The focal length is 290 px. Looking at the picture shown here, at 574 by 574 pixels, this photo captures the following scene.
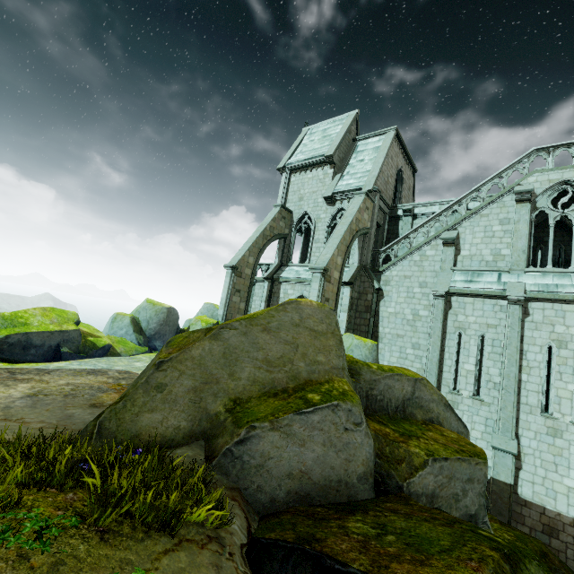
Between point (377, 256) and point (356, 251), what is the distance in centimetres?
274

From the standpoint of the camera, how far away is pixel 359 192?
18.5 meters

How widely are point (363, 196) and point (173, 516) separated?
18.3 m

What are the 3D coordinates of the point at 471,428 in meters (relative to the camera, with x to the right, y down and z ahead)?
(8.68, 6.66, 13.52)

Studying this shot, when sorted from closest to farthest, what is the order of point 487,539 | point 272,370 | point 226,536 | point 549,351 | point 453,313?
1. point 226,536
2. point 487,539
3. point 272,370
4. point 453,313
5. point 549,351

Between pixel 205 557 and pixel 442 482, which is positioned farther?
pixel 442 482

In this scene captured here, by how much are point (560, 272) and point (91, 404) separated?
1871 cm

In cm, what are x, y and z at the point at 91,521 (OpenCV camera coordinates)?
(-179, 216, 264)

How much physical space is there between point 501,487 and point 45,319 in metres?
19.6

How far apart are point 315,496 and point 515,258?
15.4 meters

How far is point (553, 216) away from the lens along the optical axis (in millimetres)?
14102

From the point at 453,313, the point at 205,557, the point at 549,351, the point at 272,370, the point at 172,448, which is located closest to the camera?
the point at 205,557

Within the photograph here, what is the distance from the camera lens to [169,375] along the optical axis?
18.2ft

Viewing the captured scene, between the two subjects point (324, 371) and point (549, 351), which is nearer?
point (324, 371)

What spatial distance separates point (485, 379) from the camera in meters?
13.6

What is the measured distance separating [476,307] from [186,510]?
15567mm

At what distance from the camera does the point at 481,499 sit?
19.0 feet

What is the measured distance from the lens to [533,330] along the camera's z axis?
12.9 m

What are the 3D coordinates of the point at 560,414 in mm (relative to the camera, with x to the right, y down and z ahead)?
(11322, 5299, 11898)

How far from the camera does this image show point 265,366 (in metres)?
6.06

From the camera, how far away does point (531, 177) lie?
48.6 ft

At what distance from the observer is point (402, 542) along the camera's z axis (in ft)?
10.1

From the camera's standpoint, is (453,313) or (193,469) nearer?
(193,469)
